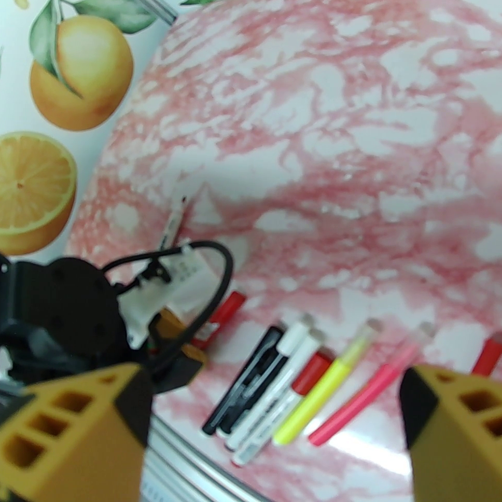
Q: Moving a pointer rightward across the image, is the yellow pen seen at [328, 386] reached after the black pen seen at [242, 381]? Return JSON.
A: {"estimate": "yes"}
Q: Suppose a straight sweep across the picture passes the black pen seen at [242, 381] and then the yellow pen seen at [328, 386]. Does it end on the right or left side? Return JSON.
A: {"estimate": "right"}
